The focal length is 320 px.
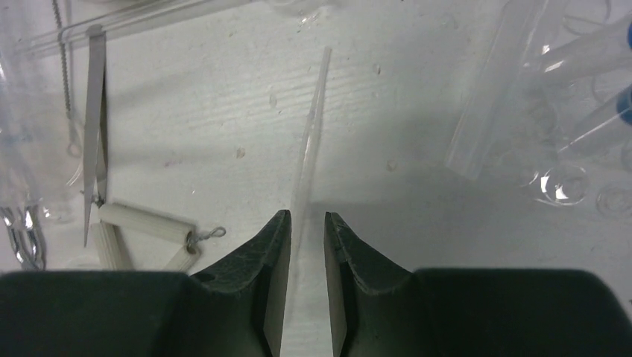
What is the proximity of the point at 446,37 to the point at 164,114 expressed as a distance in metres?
0.148

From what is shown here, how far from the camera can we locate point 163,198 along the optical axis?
184mm

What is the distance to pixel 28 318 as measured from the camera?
31mm

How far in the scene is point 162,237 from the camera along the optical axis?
0.603ft

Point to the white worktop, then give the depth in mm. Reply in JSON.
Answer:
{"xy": [223, 111], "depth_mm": 170}

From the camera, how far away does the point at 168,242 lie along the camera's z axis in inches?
7.35

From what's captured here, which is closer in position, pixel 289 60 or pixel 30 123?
pixel 289 60

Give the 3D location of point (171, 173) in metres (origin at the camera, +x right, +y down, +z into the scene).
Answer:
(-0.079, -0.002, 0.181)

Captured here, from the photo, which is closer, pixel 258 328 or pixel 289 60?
pixel 258 328

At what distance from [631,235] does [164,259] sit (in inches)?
9.38

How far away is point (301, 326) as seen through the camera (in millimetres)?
183

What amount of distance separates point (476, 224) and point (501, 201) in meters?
0.016

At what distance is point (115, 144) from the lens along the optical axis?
0.184 meters

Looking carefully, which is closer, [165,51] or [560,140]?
[560,140]

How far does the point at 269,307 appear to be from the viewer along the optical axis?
7.8 cm

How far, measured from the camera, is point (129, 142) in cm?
18.2

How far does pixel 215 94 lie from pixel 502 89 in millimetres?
139

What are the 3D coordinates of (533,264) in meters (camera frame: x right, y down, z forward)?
(0.107, 0.042, 0.156)
